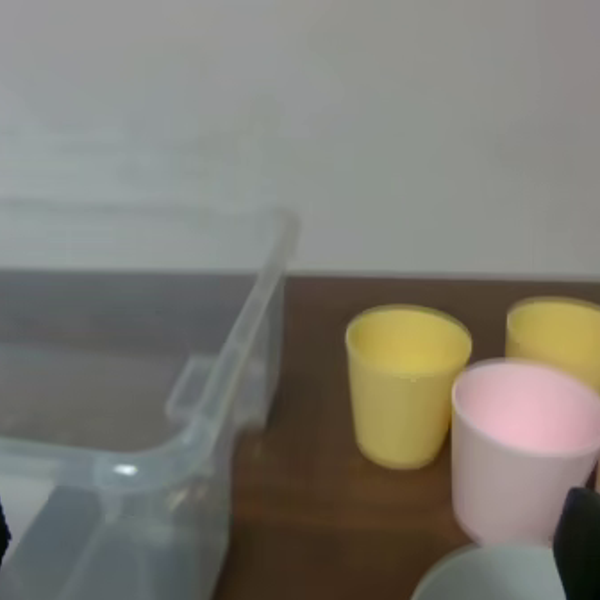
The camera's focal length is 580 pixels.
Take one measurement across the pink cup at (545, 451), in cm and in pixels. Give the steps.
Real span ≈ 7.0 cm
Opposite edges: (452, 451), (599, 451)
Span in the image = 599 − 452 = 147 px
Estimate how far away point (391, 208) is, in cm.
57.0
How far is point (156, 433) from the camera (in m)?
0.40
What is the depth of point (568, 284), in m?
0.58
